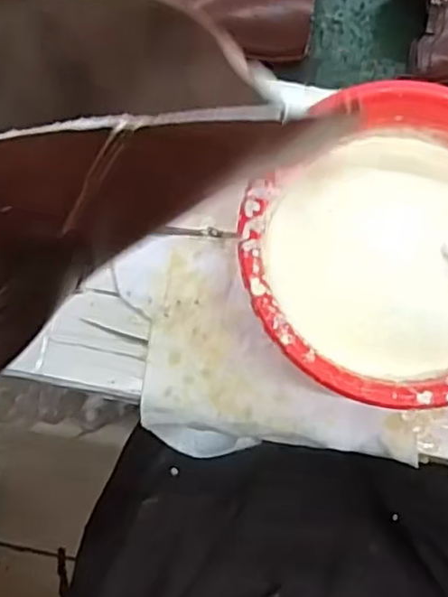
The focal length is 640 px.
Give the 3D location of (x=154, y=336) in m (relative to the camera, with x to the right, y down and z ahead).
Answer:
(-0.045, 0.026, 0.439)

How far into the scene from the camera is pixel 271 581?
45.2cm

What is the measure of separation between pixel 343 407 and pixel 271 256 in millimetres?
109

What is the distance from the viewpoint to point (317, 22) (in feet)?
1.69

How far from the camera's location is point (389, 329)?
0.41 metres

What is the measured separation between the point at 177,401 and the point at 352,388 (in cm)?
12.7

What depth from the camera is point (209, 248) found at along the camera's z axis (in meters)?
0.45

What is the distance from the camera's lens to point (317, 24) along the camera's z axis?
51.3cm

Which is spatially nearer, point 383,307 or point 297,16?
point 383,307

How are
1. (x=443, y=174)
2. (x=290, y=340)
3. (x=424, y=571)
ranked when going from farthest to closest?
(x=424, y=571), (x=443, y=174), (x=290, y=340)

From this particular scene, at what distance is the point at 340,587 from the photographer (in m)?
0.45

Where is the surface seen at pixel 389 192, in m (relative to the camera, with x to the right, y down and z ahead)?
(0.109, -0.069, 0.414)

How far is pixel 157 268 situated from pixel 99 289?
0.04 m

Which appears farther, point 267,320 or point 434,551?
point 434,551

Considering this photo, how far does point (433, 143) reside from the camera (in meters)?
0.41

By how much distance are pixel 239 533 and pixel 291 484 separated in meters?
0.05

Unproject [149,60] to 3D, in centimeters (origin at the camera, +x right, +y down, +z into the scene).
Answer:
(-3.1, -10.1, 27.6)

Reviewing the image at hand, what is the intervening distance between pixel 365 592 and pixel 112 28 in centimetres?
38.9

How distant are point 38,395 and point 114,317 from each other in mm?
413

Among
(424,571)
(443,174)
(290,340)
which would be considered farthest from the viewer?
(424,571)

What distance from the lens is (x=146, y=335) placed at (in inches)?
17.38

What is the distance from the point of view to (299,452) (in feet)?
1.66
